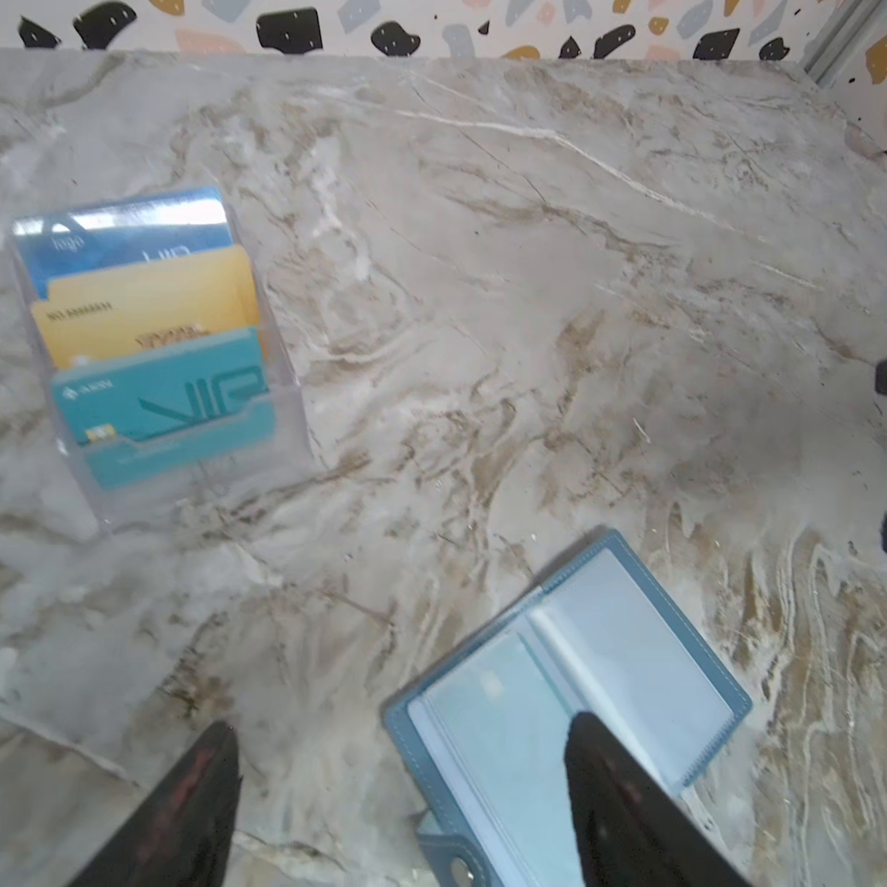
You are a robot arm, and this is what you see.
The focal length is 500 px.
Query: Tell me which way, left or right, the TCP should go for the yellow credit card. Answer in JSON.
Result: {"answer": "left"}
Query: Tool tip moves 80 millimetres along its heading. Still short of the yellow credit card afterwards? Answer in JSON.
Result: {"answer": true}
